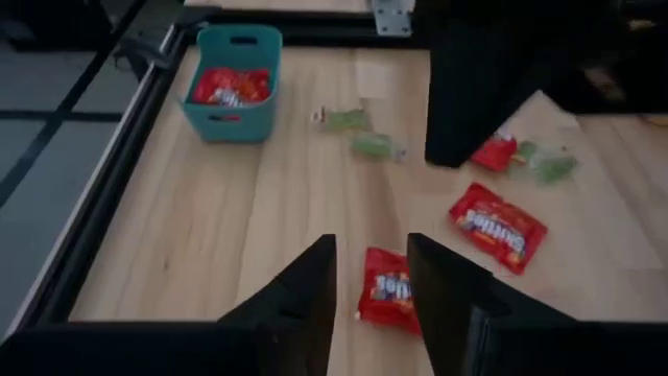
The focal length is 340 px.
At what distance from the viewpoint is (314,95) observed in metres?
0.44

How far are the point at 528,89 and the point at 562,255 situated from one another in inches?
9.80

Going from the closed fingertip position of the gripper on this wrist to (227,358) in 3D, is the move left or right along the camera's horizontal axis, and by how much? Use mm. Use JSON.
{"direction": "left", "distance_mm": 22}

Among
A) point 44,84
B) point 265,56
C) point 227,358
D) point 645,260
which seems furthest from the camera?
point 44,84

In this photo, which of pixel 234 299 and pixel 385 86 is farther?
pixel 385 86

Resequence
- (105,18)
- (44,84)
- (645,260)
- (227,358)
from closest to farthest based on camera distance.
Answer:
(227,358), (645,260), (44,84), (105,18)

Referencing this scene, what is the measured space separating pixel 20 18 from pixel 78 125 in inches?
30.67

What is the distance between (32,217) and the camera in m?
1.24

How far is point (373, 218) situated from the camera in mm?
330

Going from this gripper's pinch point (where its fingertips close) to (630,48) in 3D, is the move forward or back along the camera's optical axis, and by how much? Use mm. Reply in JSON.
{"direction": "forward", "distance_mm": 18}

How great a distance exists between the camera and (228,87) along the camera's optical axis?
14.53 inches

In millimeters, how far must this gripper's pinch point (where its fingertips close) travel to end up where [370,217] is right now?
223

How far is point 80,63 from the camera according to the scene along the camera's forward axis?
1812 mm

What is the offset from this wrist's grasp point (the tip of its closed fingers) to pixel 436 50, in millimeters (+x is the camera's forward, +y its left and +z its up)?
(34, -33, 79)

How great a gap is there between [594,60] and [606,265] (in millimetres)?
264

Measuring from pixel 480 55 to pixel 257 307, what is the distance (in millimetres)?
117

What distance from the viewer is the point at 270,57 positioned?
434 mm

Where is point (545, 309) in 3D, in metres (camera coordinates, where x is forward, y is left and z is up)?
(0.061, -0.038, -0.022)

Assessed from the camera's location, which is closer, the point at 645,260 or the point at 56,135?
the point at 645,260

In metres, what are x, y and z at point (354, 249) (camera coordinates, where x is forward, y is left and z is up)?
(0.310, -0.017, -0.053)

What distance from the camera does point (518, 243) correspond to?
309 millimetres

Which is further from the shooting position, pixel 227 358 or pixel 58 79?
pixel 58 79

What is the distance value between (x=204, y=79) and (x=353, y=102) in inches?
7.01

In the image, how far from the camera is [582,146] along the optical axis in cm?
39.9

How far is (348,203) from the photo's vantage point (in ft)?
1.12

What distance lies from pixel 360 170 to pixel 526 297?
30.3 centimetres

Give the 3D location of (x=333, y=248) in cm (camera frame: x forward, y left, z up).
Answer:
(9.5, 0.1, -1.6)
